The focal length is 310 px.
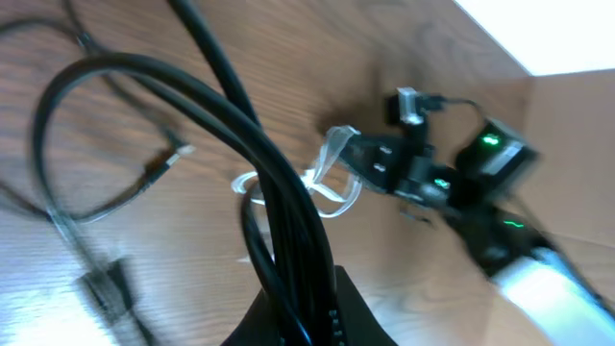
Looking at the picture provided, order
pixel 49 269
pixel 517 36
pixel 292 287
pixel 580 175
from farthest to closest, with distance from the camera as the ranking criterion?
pixel 580 175 > pixel 517 36 > pixel 49 269 > pixel 292 287

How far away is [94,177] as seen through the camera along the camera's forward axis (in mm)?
250

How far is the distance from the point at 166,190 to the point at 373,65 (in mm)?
317

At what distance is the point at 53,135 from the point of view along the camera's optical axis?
0.230m

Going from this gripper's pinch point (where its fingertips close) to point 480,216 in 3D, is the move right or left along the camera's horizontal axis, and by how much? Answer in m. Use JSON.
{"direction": "right", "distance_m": 0.187}

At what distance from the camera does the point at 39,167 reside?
0.746 ft

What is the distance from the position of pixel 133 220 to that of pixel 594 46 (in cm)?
89.0

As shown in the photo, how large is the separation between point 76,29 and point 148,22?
5.2 cm

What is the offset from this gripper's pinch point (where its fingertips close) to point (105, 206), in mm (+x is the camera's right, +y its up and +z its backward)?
(-169, 6, -162)

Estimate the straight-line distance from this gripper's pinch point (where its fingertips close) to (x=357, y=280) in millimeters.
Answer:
415

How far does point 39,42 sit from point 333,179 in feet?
1.037

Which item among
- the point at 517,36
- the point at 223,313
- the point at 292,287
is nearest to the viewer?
the point at 292,287

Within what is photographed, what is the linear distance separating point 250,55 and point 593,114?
858 millimetres

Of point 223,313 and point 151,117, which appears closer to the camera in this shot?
point 151,117

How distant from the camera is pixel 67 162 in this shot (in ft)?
0.779

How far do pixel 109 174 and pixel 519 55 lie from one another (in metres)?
0.862

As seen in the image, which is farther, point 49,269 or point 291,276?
point 49,269

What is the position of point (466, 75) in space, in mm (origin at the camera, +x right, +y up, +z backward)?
(309, 193, -612)

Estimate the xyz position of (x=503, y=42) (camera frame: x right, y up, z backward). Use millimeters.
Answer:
(426, 288, -682)

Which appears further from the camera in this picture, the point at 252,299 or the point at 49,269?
the point at 252,299

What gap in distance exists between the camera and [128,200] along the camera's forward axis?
0.267 metres

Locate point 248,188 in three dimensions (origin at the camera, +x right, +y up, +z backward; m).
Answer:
(-0.066, -0.017, -0.337)

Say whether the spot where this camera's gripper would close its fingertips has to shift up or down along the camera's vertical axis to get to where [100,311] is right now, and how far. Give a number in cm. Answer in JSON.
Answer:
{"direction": "down", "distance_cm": 8.5}

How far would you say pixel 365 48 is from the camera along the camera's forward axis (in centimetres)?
42.5

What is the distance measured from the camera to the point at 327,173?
0.409m

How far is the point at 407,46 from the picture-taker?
0.483 meters

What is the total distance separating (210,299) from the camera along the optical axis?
329 millimetres
